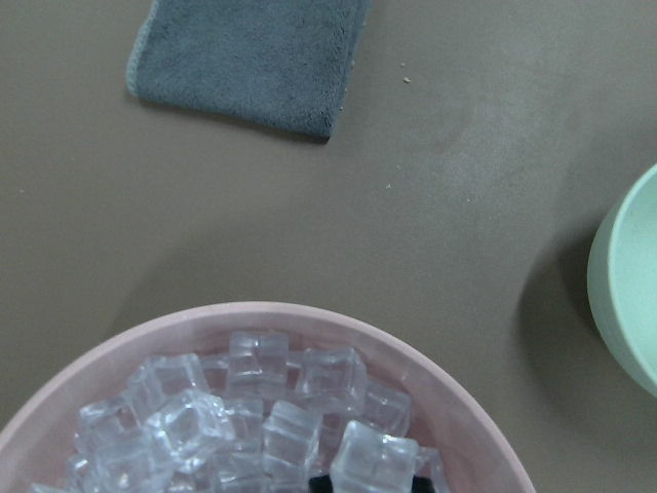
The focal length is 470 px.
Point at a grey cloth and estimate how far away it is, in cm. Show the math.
Pixel: (268, 62)
Edges: (142, 25), (349, 69)
Size in the image = √((349 − 142)² + (69 − 25)²) = 212 px
Physical size ≈ 12.4 cm
Depth = focal length × physical size / size in the image = 470 × 12.4 / 212 = 27.5 cm
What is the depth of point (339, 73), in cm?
27.2
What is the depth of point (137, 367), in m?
0.171
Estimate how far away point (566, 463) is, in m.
0.248
